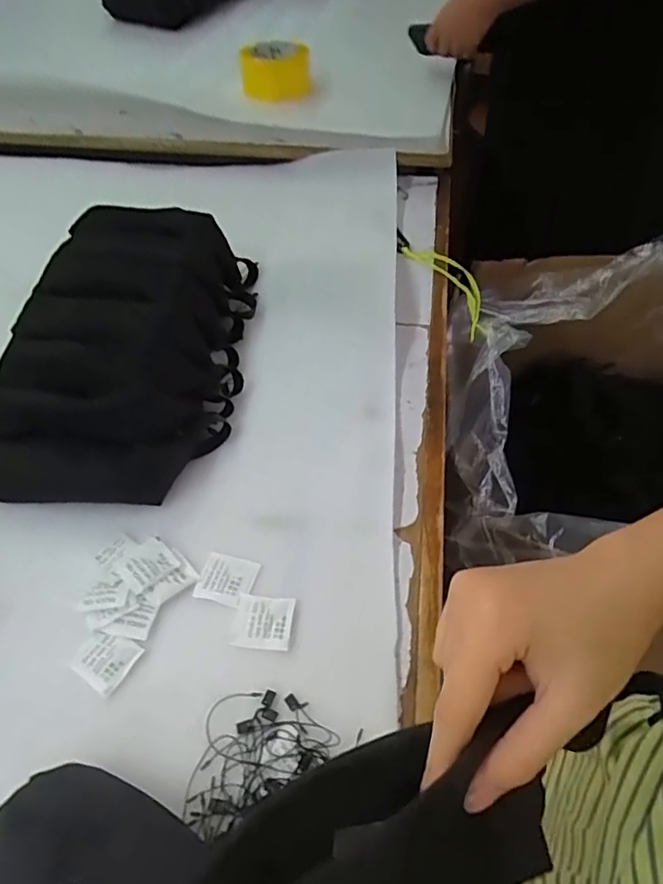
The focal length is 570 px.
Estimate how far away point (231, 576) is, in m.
0.445
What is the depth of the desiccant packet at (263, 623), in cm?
42.5
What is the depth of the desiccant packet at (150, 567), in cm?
45.3
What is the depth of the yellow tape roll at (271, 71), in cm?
88.9
